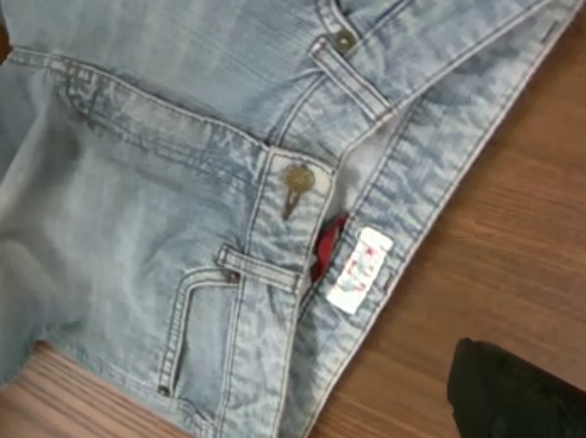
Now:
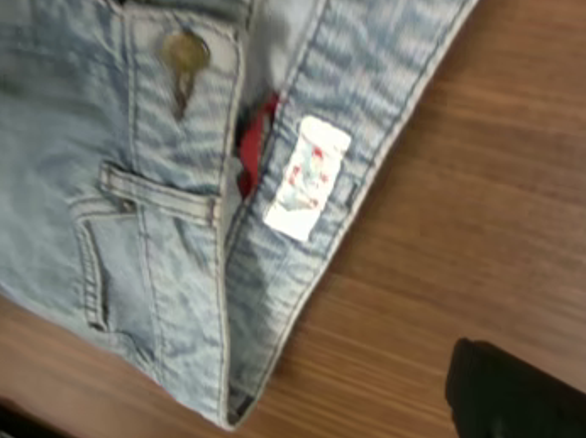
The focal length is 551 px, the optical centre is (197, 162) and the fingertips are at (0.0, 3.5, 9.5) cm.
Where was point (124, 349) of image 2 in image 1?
[181, 415]
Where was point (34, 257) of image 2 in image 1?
[126, 326]
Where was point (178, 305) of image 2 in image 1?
[253, 359]
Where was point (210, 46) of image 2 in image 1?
[316, 177]
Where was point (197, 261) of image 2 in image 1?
[278, 319]
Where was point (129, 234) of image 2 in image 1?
[227, 300]
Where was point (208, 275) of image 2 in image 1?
[284, 331]
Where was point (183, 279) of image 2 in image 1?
[264, 335]
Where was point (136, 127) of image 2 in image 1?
[254, 222]
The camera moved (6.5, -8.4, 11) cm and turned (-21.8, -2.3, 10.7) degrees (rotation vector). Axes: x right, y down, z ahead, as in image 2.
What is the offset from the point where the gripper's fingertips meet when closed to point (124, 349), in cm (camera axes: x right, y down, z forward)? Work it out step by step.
Match in image 1: (181, 415)
Lens distortion: small
With the camera's turn undone = (181, 415) rotated by (21.8, 2.3, -10.7) degrees = (228, 187)
Shift in y = 187 - 349 = -162 px
Pixels from centre = 187 - 162 = 25 px
Depth = (focal length × move down - pixels from centre × move ahead) / shift = (551 × (-8.4) - 25 × 11) / (-162) = (-4628.4 - 275) / (-162) = -4903.4 / (-162) = 30.3 cm
Right of the camera = (x - centre x) × depth / focal length = (124 - 197) × 30.3 / 551 = -4.0 cm
Down from the camera = (y - centre y) × depth / focal length = (349 - 162) × 30.3 / 551 = 10.3 cm
From the fingertips = (right, down, depth) - fingertips = (-4.0, 10.3, 30.3) - (0.0, 3.5, 9.5) = (-4.0, 6.8, 20.8) cm
Between the fingers? no
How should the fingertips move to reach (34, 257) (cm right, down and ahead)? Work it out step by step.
Match in image 1: (126, 326)
Lens distortion: small
With the camera's turn undone = (126, 326) rotated by (21.8, 2.3, -10.7) degrees = (162, 120)
Shift in y = 120 - 257 = -137 px
Pixels from centre = 120 - 162 = -42 px
Depth = (focal length × move down - pixels from centre × move ahead) / shift = (551 × (-8.4) - (-42) × 11) / (-137) = (-4628.4 - (-462)) / (-137) = -4166.4 / (-137) = 30.4 cm
Right of the camera = (x - centre x) × depth / focal length = (34 - 197) × 30.4 / 551 = -9.0 cm
Down from the camera = (y - centre y) × depth / focal length = (257 - 162) × 30.4 / 551 = 5.2 cm
From the fingertips = (right, down, depth) - fingertips = (-9.0, 5.2, 30.4) - (0.0, 3.5, 9.5) = (-9.0, 1.7, 20.9) cm
Between the fingers? no
